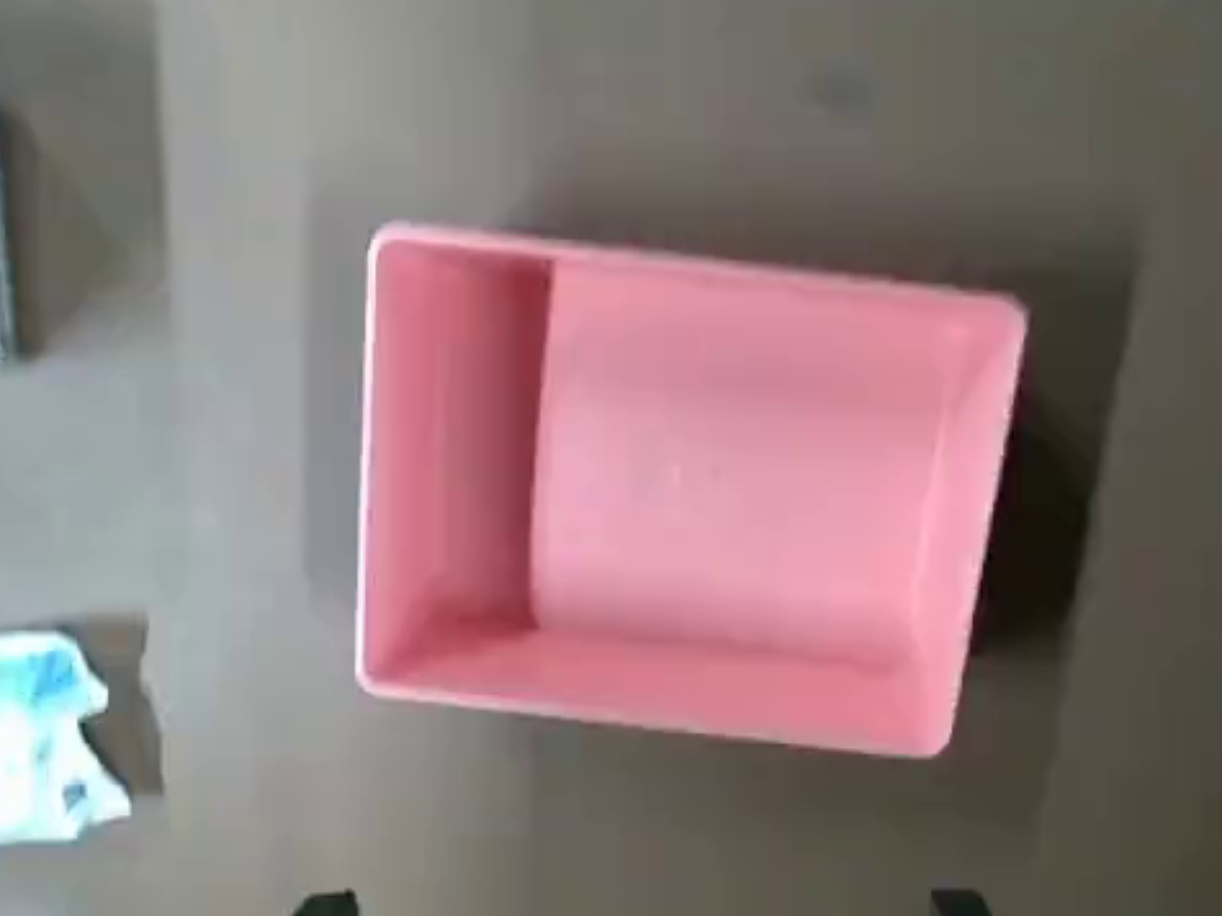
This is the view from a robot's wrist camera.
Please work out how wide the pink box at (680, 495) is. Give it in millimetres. approx. 322 millimetres
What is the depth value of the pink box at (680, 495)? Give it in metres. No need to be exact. approx. 0.60 metres
